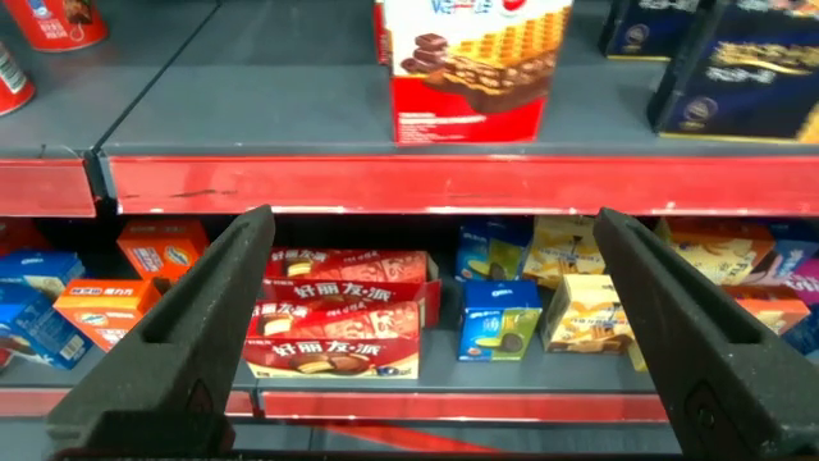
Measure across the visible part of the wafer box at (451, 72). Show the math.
Real size ≈ 8.7 cm
Edge pixels: (392, 72), (553, 72)
Apparent size = 553 − 392 = 161 px
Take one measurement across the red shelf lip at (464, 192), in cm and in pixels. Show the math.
Real size ≈ 3.5 cm
Edge pixels: (464, 155), (464, 213)
Apparent size = 213 − 155 = 58 px
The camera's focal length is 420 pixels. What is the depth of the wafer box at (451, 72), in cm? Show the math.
Depth = focal length × real size ÷ apparent size = 420 × 8.7 ÷ 161 = 22.7 cm
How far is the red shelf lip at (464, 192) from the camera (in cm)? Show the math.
Depth = focal length × real size ÷ apparent size = 420 × 3.5 ÷ 58 = 25.3 cm
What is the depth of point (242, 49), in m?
0.350
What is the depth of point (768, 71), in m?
0.226
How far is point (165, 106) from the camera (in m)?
0.287
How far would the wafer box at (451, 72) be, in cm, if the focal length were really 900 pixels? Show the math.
Depth = focal length × real size ÷ apparent size = 900 × 8.7 ÷ 161 = 48.6 cm
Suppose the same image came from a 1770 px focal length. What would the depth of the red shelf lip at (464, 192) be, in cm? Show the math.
Depth = focal length × real size ÷ apparent size = 1770 × 3.5 ÷ 58 = 106.8 cm
